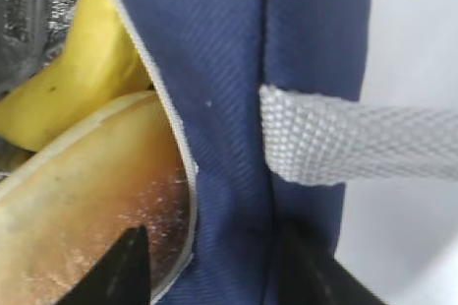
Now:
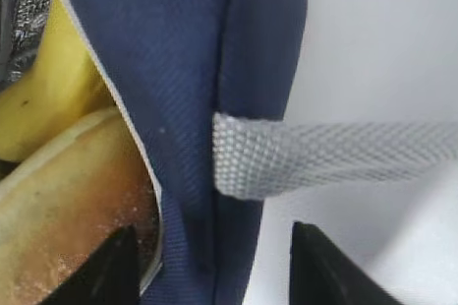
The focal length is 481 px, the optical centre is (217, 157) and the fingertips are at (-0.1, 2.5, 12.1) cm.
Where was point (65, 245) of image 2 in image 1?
[83, 235]
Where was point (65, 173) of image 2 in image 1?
[88, 158]
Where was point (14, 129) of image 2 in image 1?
[40, 116]
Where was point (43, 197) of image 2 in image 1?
[63, 182]
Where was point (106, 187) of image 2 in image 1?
[131, 174]
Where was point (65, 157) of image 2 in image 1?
[88, 141]
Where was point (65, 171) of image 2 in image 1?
[88, 156]
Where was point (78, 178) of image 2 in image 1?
[101, 164]
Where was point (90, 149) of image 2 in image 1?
[116, 133]
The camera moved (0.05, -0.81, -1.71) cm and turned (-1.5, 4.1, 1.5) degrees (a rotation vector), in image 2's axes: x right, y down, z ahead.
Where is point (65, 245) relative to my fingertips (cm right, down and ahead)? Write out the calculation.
Match in image 1: (83, 235)
Lens distortion: small
Without the rotation = (83, 235) rotated by (1.5, -4.1, -1.5) degrees = (48, 228)
Shift in x = 48 - 65 = -17 px
Pixels from centre = 48 - 217 = -169 px
Depth = (focal length * move right - pixels from centre * move ahead) / shift = (481 * 0.05 - (-169) * (-1.71)) / (-17) = (24.05 - 288.99) / (-17) = -264.94 / (-17) = 15.6 cm
Right of the camera = (x - centre x) * depth / focal length = (65 - 217) * 15.6 / 481 = -4.9 cm
Down from the camera = (y - centre y) * depth / focal length = (245 - 157) * 15.6 / 481 = 2.9 cm
From the fingertips = (right, down, depth) - fingertips = (-4.9, 2.9, 15.6) - (-0.1, 2.5, 12.1) = (-4.8, 0.4, 3.5) cm
Would the fingertips close on that exact spot? no
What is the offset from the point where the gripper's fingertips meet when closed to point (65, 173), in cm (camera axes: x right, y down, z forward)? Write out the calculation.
Match in image 1: (88, 158)
Lens distortion: small
Without the rotation = (88, 158) rotated by (1.5, -4.1, -1.5) degrees = (50, 149)
Shift in y = 149 - 173 = -24 px
Pixels from centre = 149 - 157 = -8 px
Depth = (focal length * move down - pixels from centre * move ahead) / shift = (481 * (-0.81) - (-8) * (-1.71)) / (-24) = (-389.61 - 13.68) / (-24) = -403.29 / (-24) = 16.8 cm
Right of the camera = (x - centre x) * depth / focal length = (65 - 217) * 16.8 / 481 = -5.3 cm
Down from the camera = (y - centre y) * depth / focal length = (173 - 157) * 16.8 / 481 = 0.6 cm
From the fingertips = (right, down, depth) - fingertips = (-5.3, 0.6, 16.8) - (-0.1, 2.5, 12.1) = (-5.2, -1.9, 4.7) cm
Would the fingertips close on that exact spot? no
